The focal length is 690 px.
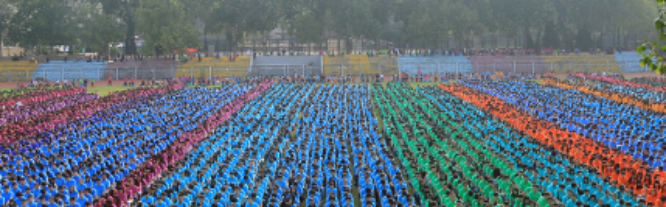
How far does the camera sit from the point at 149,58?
236 ft

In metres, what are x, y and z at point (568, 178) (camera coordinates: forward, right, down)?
(16.50, 5.52, 1.75)

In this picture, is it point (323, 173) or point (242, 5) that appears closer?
point (323, 173)

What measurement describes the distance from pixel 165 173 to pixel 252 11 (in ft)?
188

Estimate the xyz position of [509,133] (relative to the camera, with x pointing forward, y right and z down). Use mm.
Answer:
(24208, 6097, 1023)

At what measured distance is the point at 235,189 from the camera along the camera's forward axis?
1484 centimetres

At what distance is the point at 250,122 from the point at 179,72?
38105mm

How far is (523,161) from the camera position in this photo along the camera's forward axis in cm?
1908

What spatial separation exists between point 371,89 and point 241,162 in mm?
30519

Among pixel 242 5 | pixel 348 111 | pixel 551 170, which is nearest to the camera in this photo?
pixel 551 170

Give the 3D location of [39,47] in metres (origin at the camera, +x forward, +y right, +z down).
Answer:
(77.45, -33.48, -6.39)

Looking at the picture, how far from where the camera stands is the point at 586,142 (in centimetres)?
2096

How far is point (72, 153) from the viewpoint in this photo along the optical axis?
1973 centimetres

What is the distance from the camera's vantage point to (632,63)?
6433 cm

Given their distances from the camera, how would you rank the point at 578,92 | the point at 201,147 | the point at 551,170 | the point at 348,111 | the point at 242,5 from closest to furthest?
the point at 551,170
the point at 201,147
the point at 348,111
the point at 578,92
the point at 242,5

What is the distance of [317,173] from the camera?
16.8 metres

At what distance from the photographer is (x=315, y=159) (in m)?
18.7

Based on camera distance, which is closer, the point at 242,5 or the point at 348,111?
the point at 348,111

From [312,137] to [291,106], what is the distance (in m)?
11.1

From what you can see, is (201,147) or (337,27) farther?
(337,27)

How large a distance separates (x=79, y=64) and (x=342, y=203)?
58.3 m

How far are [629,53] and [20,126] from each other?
60.7 m

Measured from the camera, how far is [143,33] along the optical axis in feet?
223
